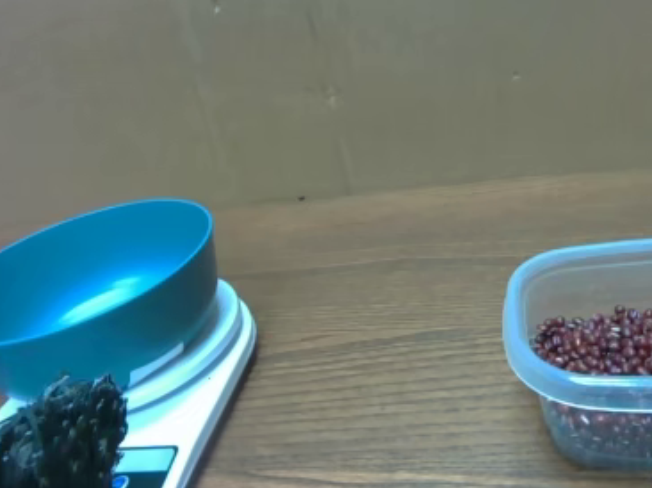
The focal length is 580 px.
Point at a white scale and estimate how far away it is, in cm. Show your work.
Pixel: (184, 387)
Edges: (131, 386), (214, 427)
Size in the image = √((214 - 131)² + (427 - 386)²) = 93 px
True size ≈ 5.7 cm
Depth = focal length · true size / size in the image = 580 · 5.7 / 93 = 35.5 cm
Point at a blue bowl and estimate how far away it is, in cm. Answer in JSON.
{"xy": [97, 266], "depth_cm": 43.5}
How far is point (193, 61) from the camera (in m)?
0.610
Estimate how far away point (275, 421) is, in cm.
35.6
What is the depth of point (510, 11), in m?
0.546
